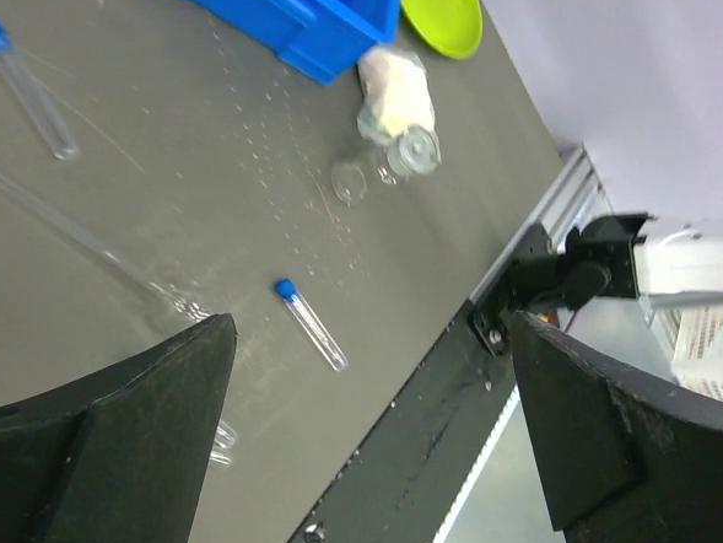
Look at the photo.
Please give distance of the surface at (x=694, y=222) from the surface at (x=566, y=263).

11.2 cm

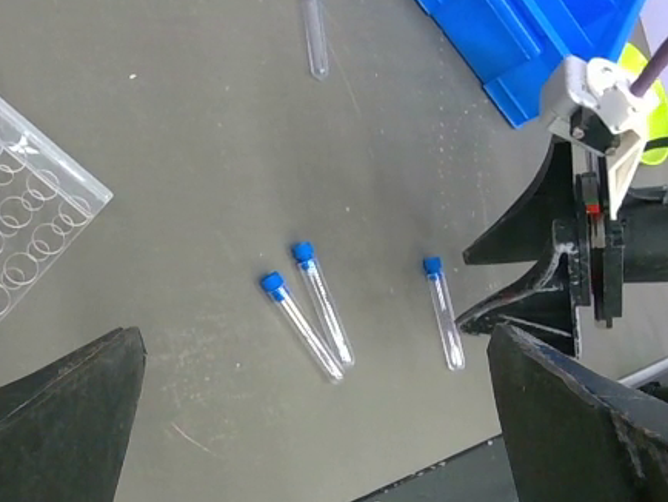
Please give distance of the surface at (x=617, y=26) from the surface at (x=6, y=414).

62.1 cm

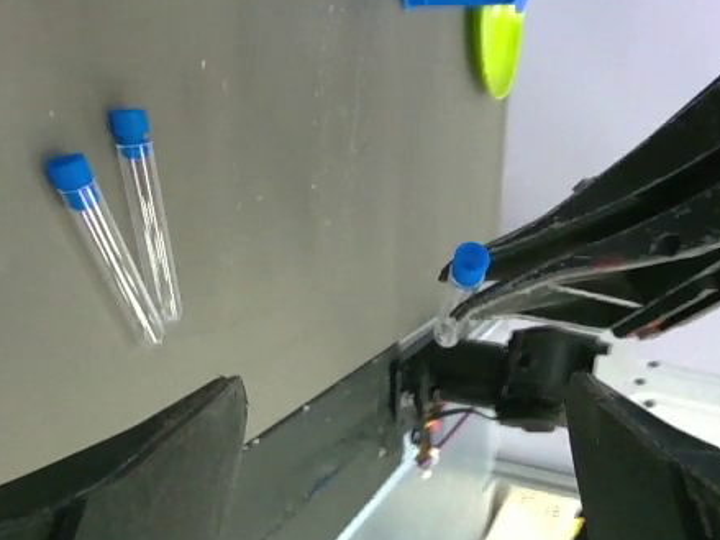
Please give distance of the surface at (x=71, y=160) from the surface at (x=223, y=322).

11.9 cm

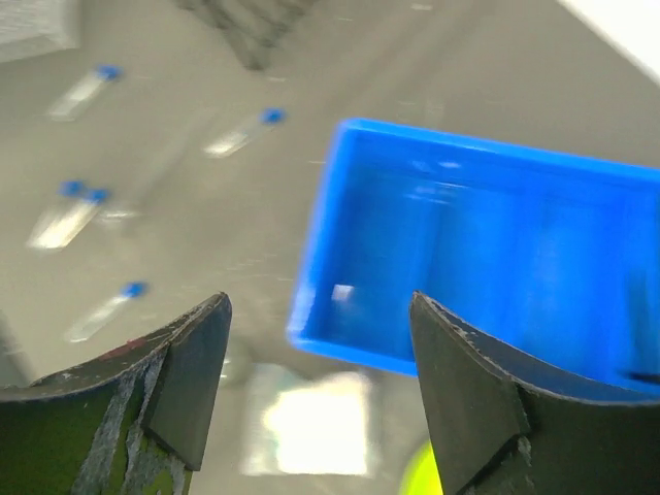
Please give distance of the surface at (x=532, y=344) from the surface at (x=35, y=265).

52.0 cm

